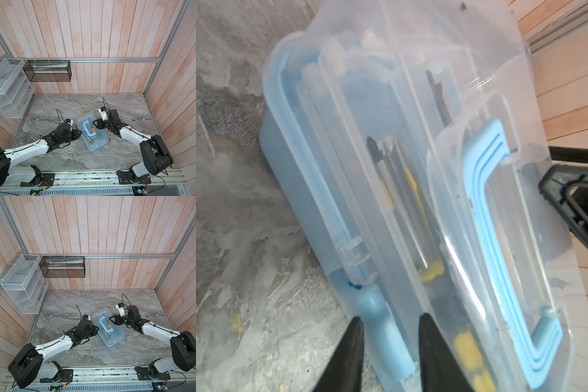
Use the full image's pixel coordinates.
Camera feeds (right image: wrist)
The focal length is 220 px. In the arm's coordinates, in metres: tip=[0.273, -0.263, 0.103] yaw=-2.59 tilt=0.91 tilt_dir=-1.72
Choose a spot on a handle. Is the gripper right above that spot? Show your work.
Handle: pixel (484, 217)
Going straight down, the gripper lands at: (308, 294)
Gap right in the image ≈ 0.024 m
Gap up in the image ≈ 0.043 m
Image right, in the arm's axes = (cos(yaw), sin(yaw)) = (cos(-2.59), sin(-2.59)) = (-0.852, -0.524)
Image up, in the arm's axes = (-sin(yaw), cos(yaw)) = (0.524, -0.852)
Move = gap right * image right + gap up * image up = 0.024 * (-0.852, -0.524) + 0.043 * (0.524, -0.852) = (0.002, -0.049) m
Target = tip + move = (0.273, -0.263) + (0.002, -0.049) = (0.275, -0.312) m
Distance to move = sqrt(0.002^2 + (-0.049)^2) = 0.049 m
Lined up (within 0.02 m)? 0.049 >= 0.02, so no
